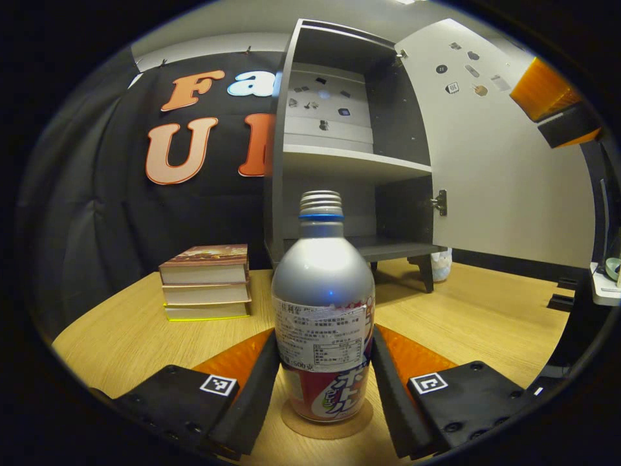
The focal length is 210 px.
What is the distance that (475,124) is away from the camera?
0.256 meters

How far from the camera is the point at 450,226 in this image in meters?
0.364

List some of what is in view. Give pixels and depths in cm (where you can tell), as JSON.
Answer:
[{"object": "table", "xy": [479, 317], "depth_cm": 27.1}, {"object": "silver bottle", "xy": [323, 304], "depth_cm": 8.9}, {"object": "round tan coaster", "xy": [327, 429]}]

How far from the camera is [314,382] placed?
0.089 m

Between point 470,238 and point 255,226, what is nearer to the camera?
point 470,238

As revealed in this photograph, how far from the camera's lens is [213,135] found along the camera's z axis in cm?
63.5

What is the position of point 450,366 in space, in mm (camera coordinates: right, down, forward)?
(67, 73, 63)

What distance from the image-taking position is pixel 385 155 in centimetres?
58.3

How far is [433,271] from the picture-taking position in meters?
0.472

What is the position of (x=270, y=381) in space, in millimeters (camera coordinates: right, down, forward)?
(-25, 97, 89)

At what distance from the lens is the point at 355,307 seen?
0.092 m

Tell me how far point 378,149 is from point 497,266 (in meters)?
0.672

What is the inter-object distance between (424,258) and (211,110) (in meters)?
0.939

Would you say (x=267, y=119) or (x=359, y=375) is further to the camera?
(x=267, y=119)

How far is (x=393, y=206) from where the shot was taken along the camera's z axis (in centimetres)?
55.6

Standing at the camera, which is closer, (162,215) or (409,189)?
(409,189)

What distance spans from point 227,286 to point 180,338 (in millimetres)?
144

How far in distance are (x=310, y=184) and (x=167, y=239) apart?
571mm
